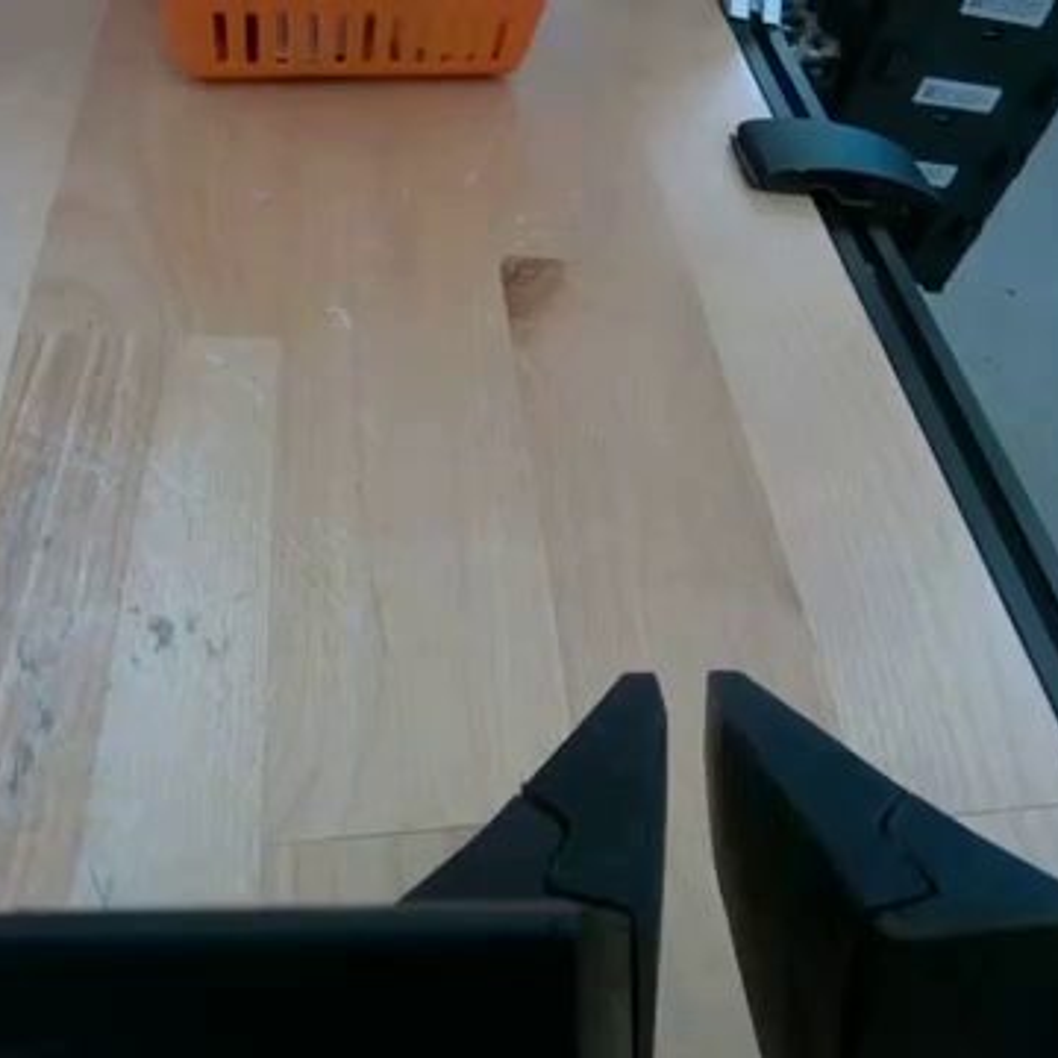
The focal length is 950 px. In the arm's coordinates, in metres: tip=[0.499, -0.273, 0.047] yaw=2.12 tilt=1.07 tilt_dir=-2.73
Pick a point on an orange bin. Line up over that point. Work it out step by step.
Orange bin: at (454, 54)
Going straight down, the gripper lands at: (587, 852)
Gap right in the image ≈ -0.042 m
Gap up in the image ≈ 0.204 m
Image right, in the arm's axes = (cos(yaw), sin(yaw)) = (cos(2.12), sin(2.12)) = (-0.522, 0.853)
Image up, in the arm's axes = (-sin(yaw), cos(yaw)) = (-0.853, -0.522)
Move = gap right × image right + gap up × image up = -0.042 × (-0.522, 0.853) + 0.204 × (-0.853, -0.522) = (-0.152, -0.142) m
Goal = tip + move = (0.499, -0.273) + (-0.152, -0.142) = (0.347, -0.415) m
Length of the move = √((-0.152)² + (-0.142)²) = 0.208 m
Lined up before the move (within 0.02 m)? 0.208 ≥ 0.02, so no
